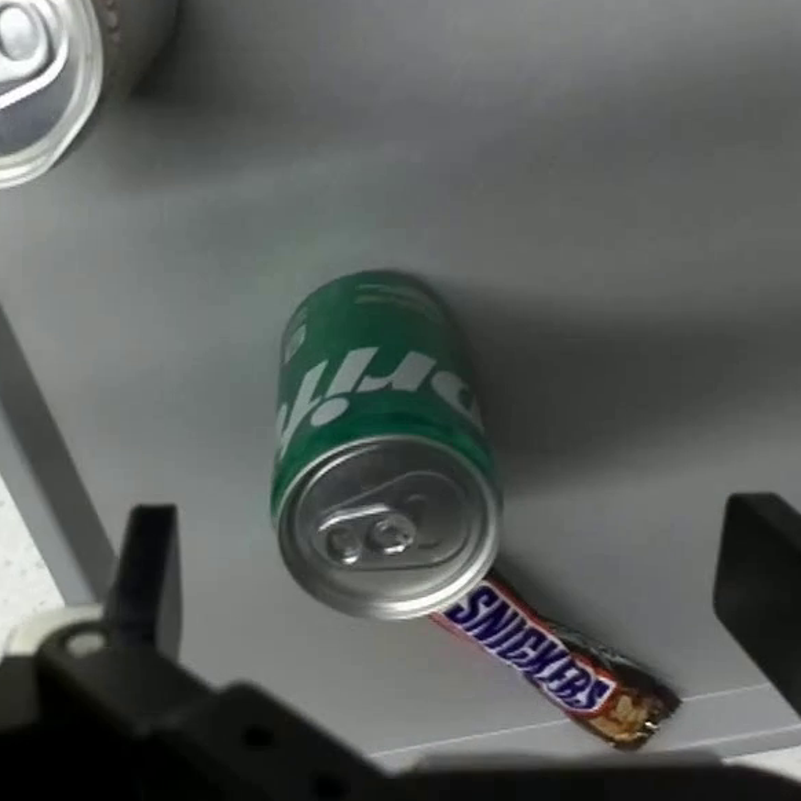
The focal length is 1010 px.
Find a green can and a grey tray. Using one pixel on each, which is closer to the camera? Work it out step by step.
Green can: pixel (383, 487), depth ≈ 23.2 cm
Grey tray: pixel (621, 132), depth ≈ 28.9 cm
Compare the depths: 23.2 < 28.9
Closer to the camera: green can
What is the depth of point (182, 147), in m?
0.299
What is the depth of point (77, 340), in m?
0.332
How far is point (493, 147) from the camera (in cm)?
29.3
